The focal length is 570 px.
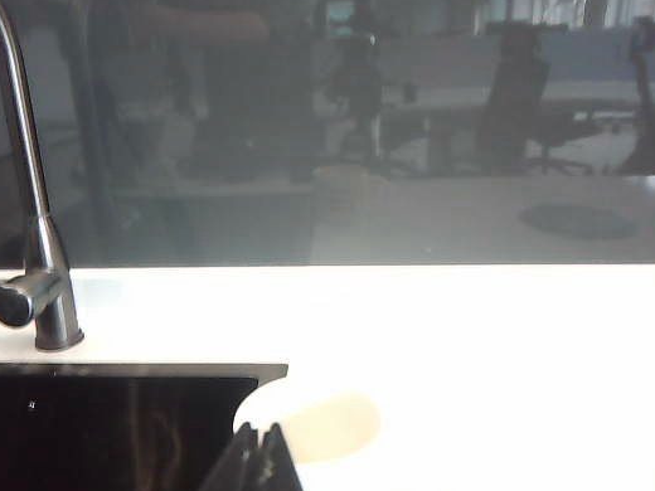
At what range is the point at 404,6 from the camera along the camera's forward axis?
57.0cm

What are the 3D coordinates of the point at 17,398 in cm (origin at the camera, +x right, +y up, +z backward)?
(-29.1, -14.3, -54.1)

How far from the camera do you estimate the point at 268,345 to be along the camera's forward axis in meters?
0.59

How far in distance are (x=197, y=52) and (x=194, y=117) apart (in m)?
0.07

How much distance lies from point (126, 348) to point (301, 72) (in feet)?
1.12

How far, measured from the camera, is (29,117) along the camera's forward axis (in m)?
0.55

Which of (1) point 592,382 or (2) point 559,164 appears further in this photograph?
(2) point 559,164

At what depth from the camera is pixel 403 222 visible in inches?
25.33

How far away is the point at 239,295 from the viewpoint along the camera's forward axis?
653 mm

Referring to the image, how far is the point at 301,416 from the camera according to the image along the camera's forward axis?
1.186 ft

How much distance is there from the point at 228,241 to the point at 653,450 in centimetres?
44.8

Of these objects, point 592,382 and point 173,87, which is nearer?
point 592,382

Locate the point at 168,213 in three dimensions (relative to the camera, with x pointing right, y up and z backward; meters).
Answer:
(-0.182, 0.037, -0.651)

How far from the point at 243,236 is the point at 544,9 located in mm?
393

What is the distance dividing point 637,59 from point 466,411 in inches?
15.34

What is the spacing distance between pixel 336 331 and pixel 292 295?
0.226ft

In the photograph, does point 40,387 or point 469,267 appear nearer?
point 40,387

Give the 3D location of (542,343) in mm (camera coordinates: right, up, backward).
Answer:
(216, -98, -586)

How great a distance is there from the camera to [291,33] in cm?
58.2

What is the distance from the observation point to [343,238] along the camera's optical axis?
0.65 meters

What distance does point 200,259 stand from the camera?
66.8 cm
